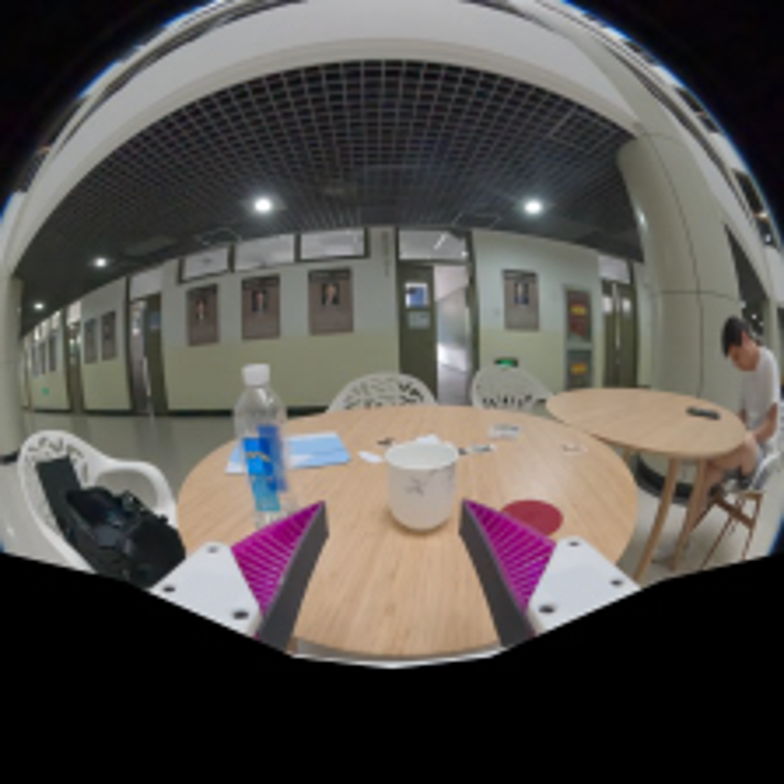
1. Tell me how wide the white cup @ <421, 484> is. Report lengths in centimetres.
~7.7 cm
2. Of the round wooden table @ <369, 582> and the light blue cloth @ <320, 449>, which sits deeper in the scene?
the light blue cloth
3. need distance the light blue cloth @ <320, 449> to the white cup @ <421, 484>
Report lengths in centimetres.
~39.9 cm
